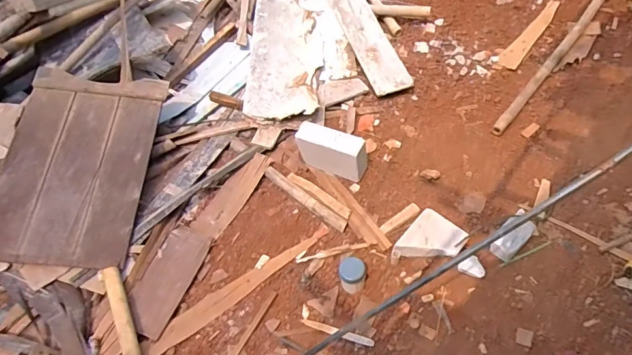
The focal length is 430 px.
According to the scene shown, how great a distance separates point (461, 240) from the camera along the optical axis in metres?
1.604

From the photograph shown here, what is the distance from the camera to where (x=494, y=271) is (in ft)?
5.205

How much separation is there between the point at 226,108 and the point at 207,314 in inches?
39.51

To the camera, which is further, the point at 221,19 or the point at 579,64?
the point at 221,19

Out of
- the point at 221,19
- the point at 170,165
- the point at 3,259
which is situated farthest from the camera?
the point at 221,19

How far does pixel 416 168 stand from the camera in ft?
6.165

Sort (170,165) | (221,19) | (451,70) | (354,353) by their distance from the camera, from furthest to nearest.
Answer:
1. (221,19)
2. (451,70)
3. (170,165)
4. (354,353)

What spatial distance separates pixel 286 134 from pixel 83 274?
0.998 metres

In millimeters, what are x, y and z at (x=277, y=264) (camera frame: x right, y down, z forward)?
(-148, 339, 1670)

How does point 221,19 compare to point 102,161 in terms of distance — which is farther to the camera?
point 221,19

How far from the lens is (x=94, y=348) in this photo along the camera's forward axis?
1.514m

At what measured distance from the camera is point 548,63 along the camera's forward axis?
2109 millimetres

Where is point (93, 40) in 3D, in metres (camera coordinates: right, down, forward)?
(-1.101, -0.679, 2.123)

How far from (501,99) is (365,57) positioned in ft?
2.273

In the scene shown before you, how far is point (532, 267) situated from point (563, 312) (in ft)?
0.579

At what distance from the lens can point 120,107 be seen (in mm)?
1895

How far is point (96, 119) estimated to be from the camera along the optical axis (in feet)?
6.166

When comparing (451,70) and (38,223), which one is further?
(451,70)

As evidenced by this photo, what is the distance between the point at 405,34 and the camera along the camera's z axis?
2353mm

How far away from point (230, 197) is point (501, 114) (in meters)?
1.289

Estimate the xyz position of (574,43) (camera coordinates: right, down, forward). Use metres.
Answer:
(1.305, -0.678, 2.172)

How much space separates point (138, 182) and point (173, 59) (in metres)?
0.868

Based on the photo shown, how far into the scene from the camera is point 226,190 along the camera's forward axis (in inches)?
74.16
